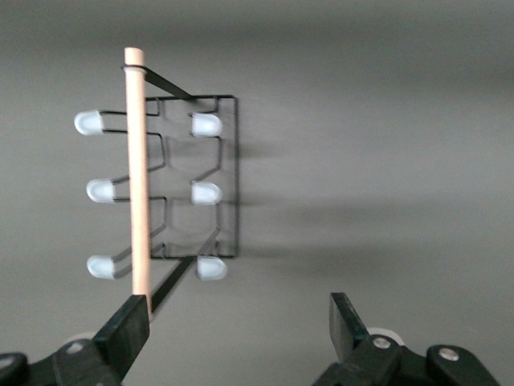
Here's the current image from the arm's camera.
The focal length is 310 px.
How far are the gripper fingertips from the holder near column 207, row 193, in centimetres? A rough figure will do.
15
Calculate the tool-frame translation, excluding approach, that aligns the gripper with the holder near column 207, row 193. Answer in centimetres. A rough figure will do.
4 left and 5 up
